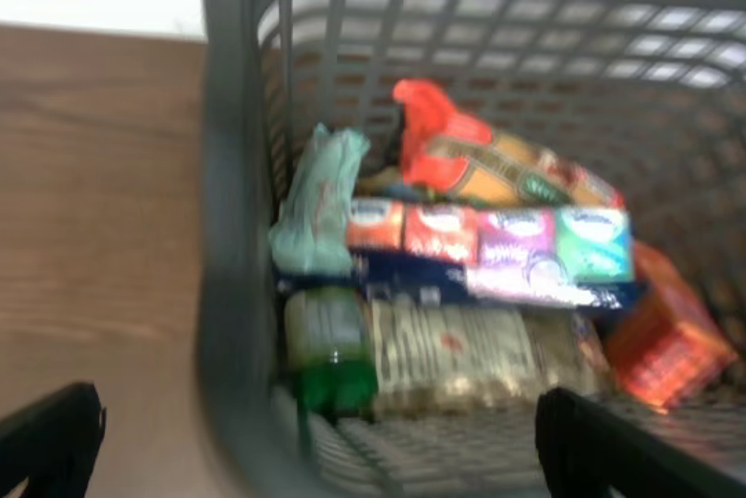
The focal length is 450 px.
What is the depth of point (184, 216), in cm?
44.9
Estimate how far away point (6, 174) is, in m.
0.44
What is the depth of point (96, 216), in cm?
43.5
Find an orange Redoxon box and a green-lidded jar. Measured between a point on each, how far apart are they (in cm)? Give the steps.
Orange Redoxon box: pixel (669, 352), depth ≈ 31.1 cm
Green-lidded jar: pixel (325, 324), depth ≈ 33.6 cm
Gap in the image plane ≈ 24.1 cm
Depth gap = 33.6 - 31.1 = 2.5 cm
Total distance = sqrt(gap in the image plane^2 + depth gap^2) = sqrt(24.1^2 + 2.5^2) = 24.2 cm
